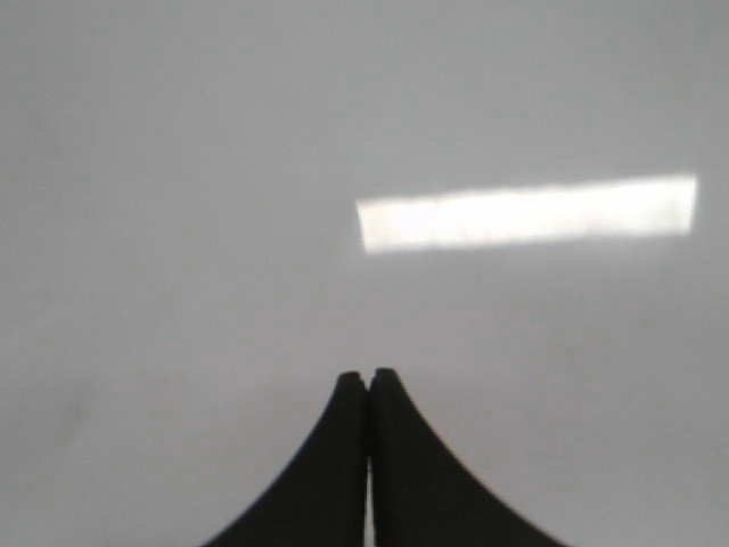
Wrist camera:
**Question:** How much distance separates the camera from the spot at pixel x=565, y=89?
**Answer:** 212mm

**Question:** how far between the spot at pixel x=178, y=51 and the spot at pixel x=23, y=233
**Answer:** 106mm

**Question:** Estimate the real-world distance between the spot at pixel x=211, y=403 and the spot at pixel x=565, y=89.
**Answer:** 175mm

**Question:** How far is the spot at pixel x=178, y=51 beyond the spot at pixel x=72, y=368 as seen from the camera?
**Answer:** 43mm

**Question:** Which of these is closer to the viewer: the spot at pixel x=23, y=233 or the spot at pixel x=395, y=501?
**Answer:** the spot at pixel x=395, y=501

